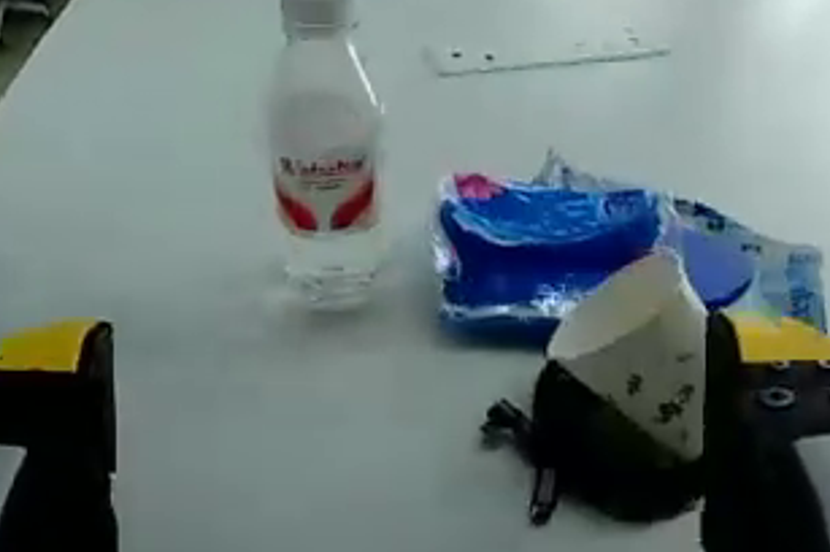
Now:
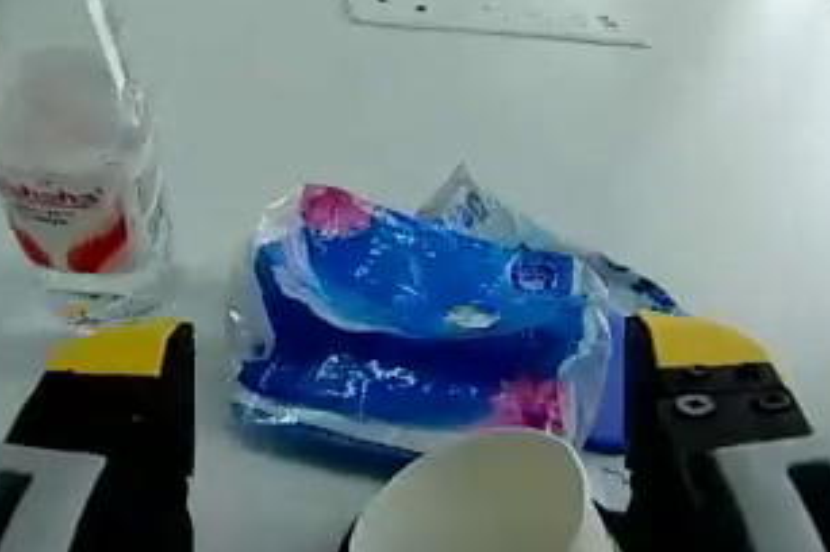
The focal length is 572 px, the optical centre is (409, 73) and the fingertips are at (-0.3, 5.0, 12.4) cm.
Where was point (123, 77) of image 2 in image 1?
[370, 87]
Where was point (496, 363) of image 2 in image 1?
[607, 258]
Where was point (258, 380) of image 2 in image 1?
[455, 293]
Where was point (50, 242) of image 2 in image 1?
[320, 206]
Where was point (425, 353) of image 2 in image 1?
[560, 257]
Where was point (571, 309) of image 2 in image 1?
[649, 209]
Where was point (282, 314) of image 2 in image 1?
[464, 246]
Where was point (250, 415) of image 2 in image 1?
[453, 318]
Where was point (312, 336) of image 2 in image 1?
[485, 257]
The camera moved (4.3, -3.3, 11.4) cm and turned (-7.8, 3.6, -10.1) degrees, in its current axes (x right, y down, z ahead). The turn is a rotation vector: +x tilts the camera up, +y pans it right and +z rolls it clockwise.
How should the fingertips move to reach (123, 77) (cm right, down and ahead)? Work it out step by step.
In image 1: (370, 87)
Lens distortion: too large to triangulate
Depth by eye ≈ 13.5 cm
Right of the camera ≈ -7.4 cm
Down from the camera ≈ 0.1 cm
From the fingertips = (right, down, depth) - fingertips = (-7.4, 0.1, 13.5) - (-0.3, 5.0, 12.4) = (-7.1, -4.9, 1.1) cm
If I closed now, would that point be between the fingertips? no
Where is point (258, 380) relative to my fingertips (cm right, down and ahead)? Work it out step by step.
In image 1: (455, 293)
Lens distortion: too large to triangulate
Depth by eye ≈ 17.7 cm
Right of the camera ≈ -5.4 cm
Down from the camera ≈ 10.9 cm
From the fingertips = (right, down, depth) - fingertips = (-5.4, 10.9, 17.7) - (-0.3, 5.0, 12.4) = (-5.1, 5.9, 5.3) cm
If I closed now, would that point be between the fingertips? no
